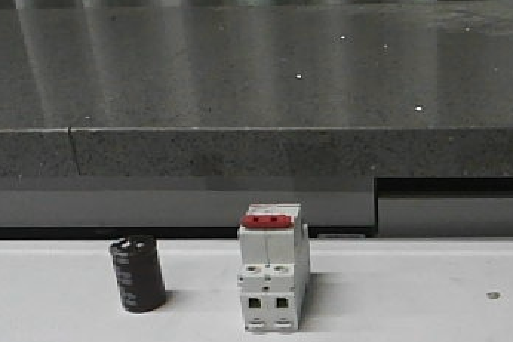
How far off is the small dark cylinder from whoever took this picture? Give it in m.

0.486 meters

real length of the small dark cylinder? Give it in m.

0.052 meters

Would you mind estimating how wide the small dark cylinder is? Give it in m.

0.027 meters

